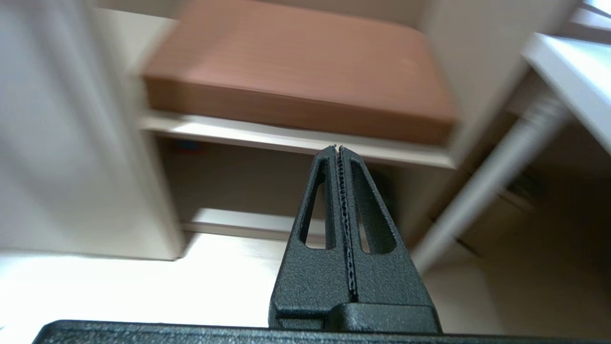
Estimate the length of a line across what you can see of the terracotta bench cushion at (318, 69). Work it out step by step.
True size ~ 66.1 cm
Edge pixels: (158, 49), (445, 85)
Size in the image = sqrt((445 - 158)**2 + (85 - 49)**2) = 289 px
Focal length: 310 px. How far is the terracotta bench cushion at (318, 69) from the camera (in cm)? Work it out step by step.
Distance = focal length * true size / size in the image = 310 * 66.1 / 289 = 70.9 cm
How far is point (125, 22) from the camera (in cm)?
88.8
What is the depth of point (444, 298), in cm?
94.3
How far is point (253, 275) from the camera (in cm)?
89.8
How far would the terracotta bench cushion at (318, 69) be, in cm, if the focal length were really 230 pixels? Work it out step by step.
Distance = focal length * true size / size in the image = 230 * 66.1 / 289 = 52.6 cm
